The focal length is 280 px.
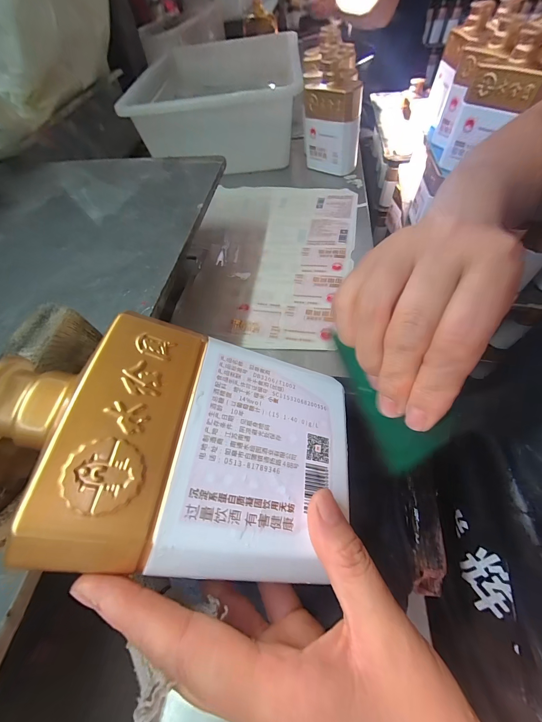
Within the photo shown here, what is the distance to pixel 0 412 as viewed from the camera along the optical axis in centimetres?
11.7

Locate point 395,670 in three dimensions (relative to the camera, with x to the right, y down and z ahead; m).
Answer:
(0.044, 0.110, 0.099)

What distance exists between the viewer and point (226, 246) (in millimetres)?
506

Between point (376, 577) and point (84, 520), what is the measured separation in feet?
0.381

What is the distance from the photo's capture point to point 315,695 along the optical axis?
93mm

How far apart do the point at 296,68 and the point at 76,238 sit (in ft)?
1.902

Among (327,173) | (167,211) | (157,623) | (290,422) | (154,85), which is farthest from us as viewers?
(154,85)

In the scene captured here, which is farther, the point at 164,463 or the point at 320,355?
the point at 320,355

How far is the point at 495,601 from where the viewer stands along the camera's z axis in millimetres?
203

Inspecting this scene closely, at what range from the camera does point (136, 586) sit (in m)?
0.106

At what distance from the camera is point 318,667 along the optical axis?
10.0cm

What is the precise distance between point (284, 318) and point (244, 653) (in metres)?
0.349

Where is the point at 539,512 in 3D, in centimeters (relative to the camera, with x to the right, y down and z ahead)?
(15.5, 8.7, 15.8)

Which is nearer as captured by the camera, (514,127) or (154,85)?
(514,127)

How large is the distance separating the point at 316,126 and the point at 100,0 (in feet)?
1.710

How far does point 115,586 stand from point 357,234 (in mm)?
533

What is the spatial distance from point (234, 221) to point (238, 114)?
230 millimetres

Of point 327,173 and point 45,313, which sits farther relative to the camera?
point 327,173

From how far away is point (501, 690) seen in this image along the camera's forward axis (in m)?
0.217

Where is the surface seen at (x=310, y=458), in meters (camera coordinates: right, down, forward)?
(0.021, 0.051, 0.146)

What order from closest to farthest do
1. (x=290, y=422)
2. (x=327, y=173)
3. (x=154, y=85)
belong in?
(x=290, y=422) → (x=327, y=173) → (x=154, y=85)

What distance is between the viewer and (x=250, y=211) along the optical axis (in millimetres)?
551

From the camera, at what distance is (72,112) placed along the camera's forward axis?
22.71 inches
